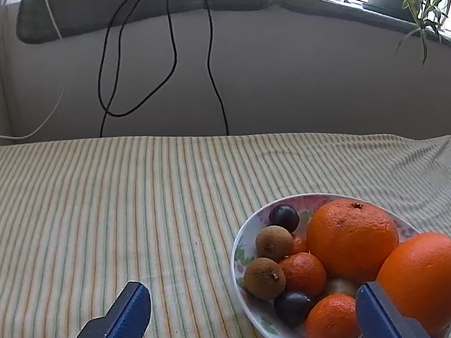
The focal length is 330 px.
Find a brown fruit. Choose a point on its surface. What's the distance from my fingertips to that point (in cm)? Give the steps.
Where the fingertips would meet: pixel (252, 284), depth ≈ 13.1 cm
Brown fruit: pixel (264, 278), depth ≈ 19.3 cm
Ahead = object depth − fingertip depth = 19.3 − 13.1 = 6.2 cm
Right of the fingertips ≈ 0.7 cm
Down from the fingertips ≈ 1.3 cm
Total distance = √(ahead² + right² + down²) = √(6.2² + 0.7² + 1.3²) = 6.4 cm
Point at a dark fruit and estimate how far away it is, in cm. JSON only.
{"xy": [293, 307], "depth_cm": 18.9}
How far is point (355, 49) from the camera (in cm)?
52.7
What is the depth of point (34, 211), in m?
0.269
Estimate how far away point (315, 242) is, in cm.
23.3
